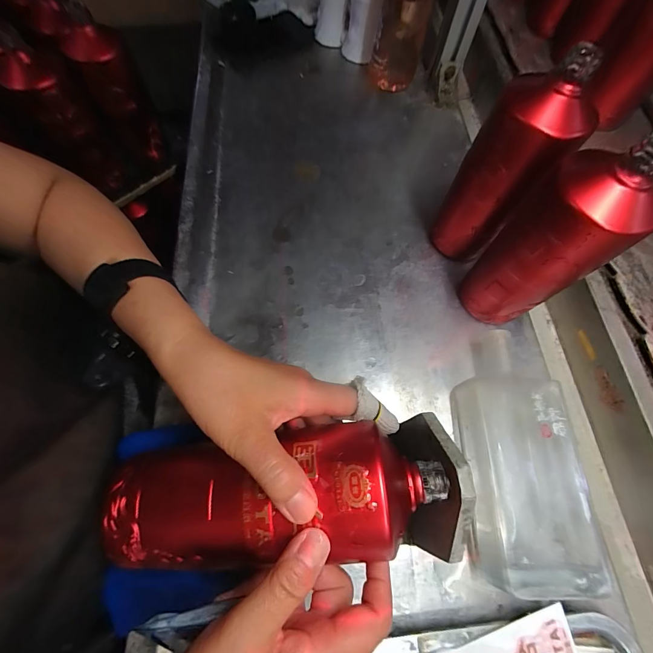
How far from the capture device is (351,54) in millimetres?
644

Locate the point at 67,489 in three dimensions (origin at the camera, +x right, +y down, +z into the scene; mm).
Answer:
(-189, 119, 247)

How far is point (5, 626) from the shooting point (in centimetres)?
19.9

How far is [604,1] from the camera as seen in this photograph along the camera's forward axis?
579mm

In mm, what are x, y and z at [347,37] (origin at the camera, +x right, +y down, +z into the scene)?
(39, -541, 634)

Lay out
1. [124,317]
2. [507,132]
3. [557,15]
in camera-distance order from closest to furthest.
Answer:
1. [124,317]
2. [507,132]
3. [557,15]

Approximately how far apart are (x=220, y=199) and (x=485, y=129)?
319 mm

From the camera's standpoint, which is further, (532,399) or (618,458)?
(618,458)

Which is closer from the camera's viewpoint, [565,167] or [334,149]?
[565,167]

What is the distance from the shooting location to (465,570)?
304mm

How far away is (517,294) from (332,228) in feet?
0.759

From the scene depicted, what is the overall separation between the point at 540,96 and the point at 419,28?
523mm

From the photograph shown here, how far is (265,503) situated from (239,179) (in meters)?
0.421

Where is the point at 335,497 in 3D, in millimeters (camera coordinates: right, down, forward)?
(5, 96, 191)

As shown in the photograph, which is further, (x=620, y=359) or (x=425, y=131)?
(x=425, y=131)

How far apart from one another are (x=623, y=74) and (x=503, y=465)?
57.9 centimetres

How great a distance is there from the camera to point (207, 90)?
53.7 centimetres

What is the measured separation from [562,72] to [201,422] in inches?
15.25

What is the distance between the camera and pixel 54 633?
0.251 m

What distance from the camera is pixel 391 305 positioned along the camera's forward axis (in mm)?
408

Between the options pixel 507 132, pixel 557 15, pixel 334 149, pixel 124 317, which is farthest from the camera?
pixel 557 15

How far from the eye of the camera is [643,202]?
244mm

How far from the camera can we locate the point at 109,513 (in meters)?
0.211
